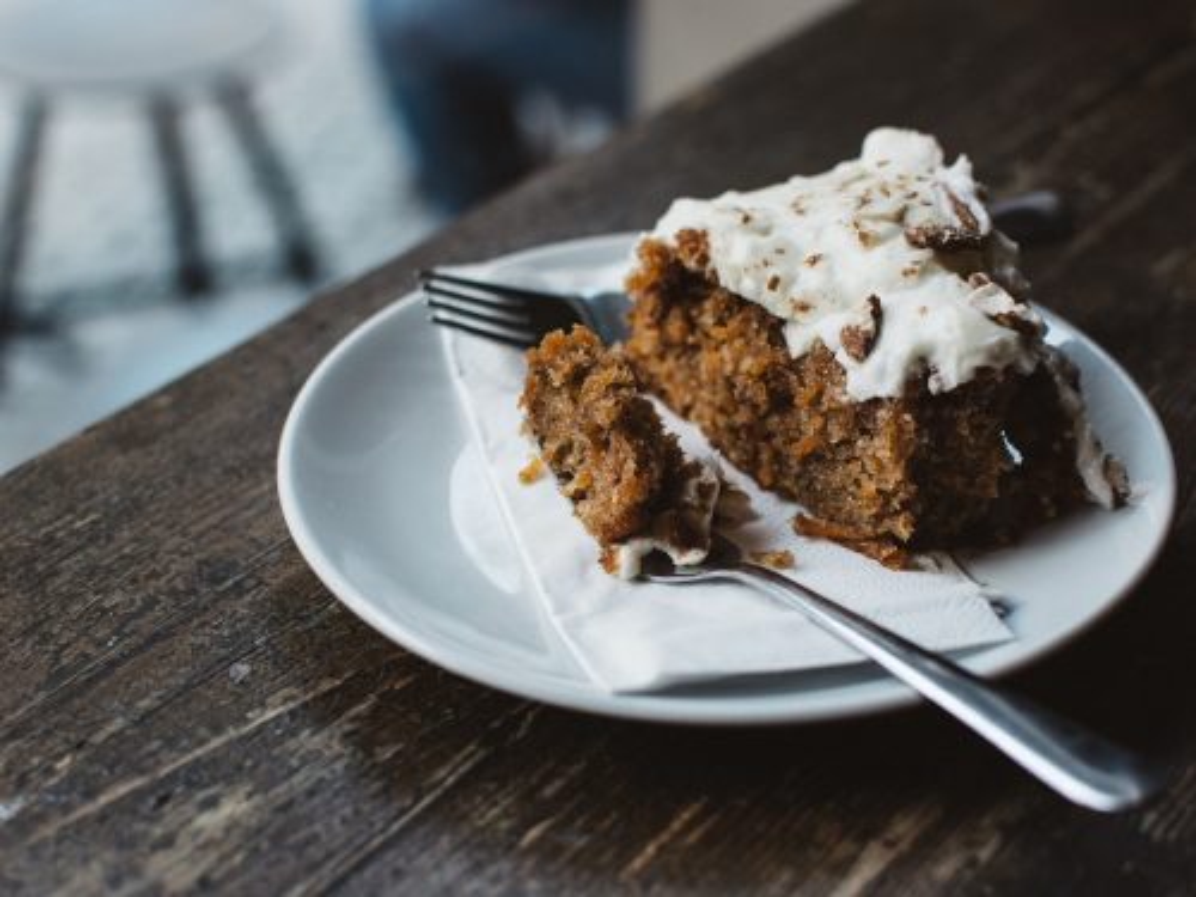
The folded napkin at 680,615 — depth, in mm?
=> 412mm
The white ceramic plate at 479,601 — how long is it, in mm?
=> 172mm
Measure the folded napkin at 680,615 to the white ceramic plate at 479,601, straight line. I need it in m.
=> 0.041m
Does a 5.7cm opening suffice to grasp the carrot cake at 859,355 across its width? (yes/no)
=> no
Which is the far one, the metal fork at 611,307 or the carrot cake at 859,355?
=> the metal fork
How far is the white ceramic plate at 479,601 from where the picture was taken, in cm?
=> 42.4cm
